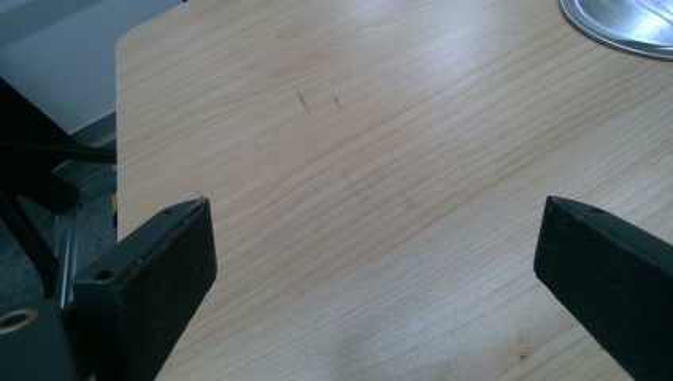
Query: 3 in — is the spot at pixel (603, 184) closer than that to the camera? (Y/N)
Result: N
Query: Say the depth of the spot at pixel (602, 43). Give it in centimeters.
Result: Depth: 20.6 cm.
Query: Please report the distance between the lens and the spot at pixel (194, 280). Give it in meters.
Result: The spot at pixel (194, 280) sits about 0.084 m away.
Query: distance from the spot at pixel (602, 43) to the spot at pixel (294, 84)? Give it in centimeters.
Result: Looks like 20.1 cm.
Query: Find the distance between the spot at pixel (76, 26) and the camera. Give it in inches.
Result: Estimated at 43.6 in.
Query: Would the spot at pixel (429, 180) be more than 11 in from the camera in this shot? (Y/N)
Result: N
